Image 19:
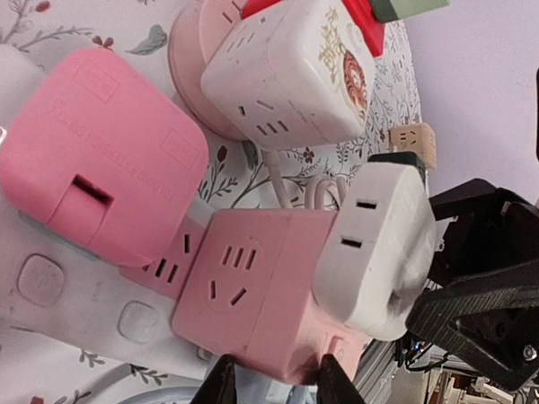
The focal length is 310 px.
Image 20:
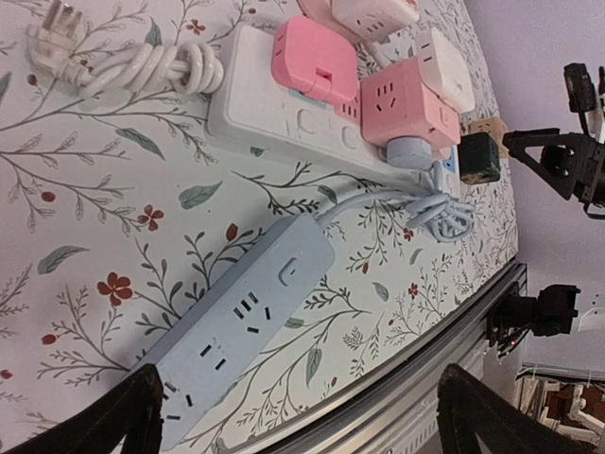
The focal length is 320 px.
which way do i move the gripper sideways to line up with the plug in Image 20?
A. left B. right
A
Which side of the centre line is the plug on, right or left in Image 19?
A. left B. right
B
